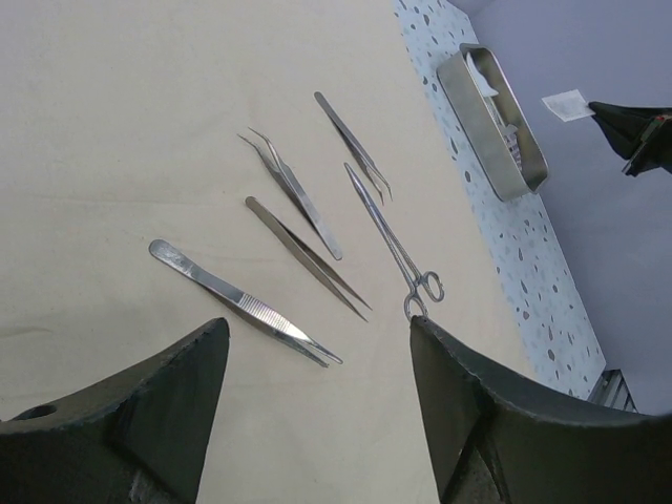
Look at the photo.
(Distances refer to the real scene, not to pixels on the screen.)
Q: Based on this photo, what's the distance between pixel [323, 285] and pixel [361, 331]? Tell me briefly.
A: Roughly 47 mm in a straight line.
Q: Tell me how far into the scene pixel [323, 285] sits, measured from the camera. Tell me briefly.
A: Roughly 299 mm.
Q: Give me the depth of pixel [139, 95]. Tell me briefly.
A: 242 mm from the camera.
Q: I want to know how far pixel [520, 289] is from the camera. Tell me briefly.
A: 553 mm.
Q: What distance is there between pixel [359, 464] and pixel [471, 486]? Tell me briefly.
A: It's about 203 mm.
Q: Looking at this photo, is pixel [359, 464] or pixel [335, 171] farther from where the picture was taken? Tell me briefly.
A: Pixel [335, 171] sits farther back.
